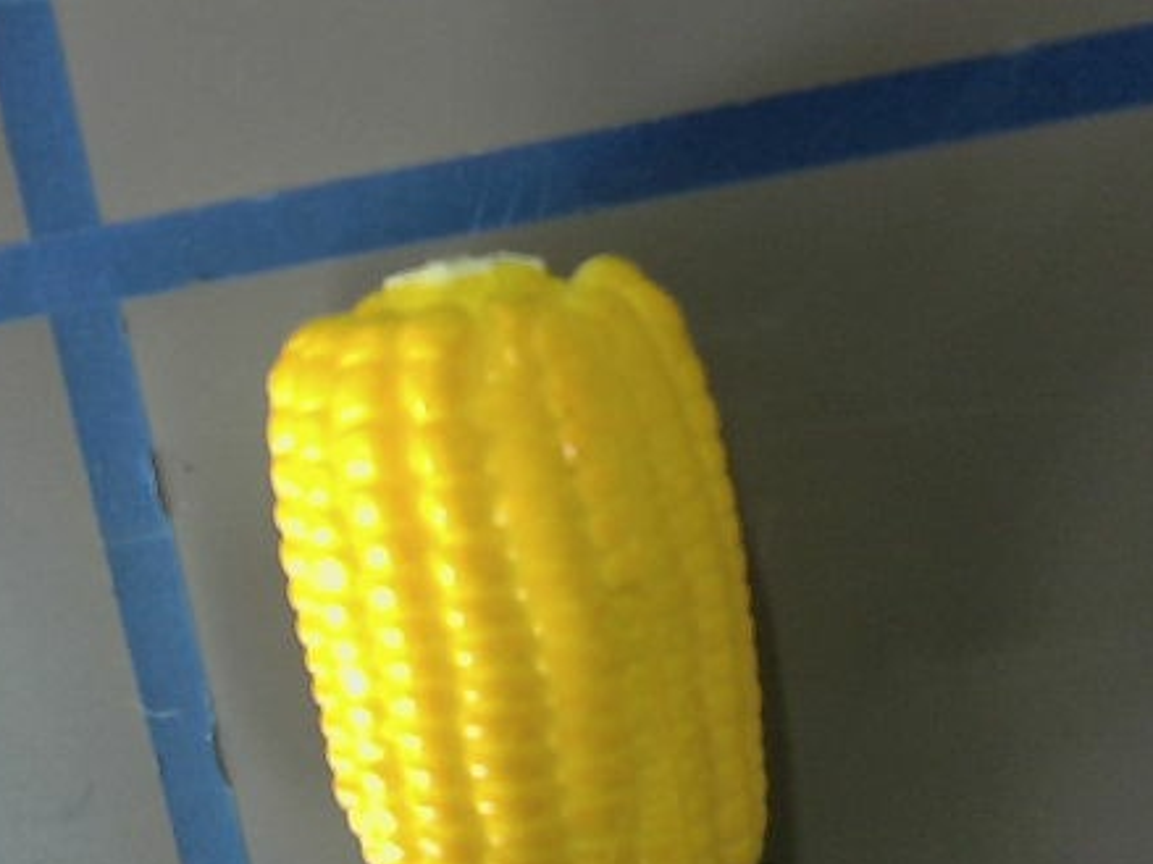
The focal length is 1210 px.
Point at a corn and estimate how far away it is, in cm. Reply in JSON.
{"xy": [505, 502], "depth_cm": 11.8}
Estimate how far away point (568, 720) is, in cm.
12.2
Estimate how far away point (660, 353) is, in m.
0.128
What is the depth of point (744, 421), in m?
0.161
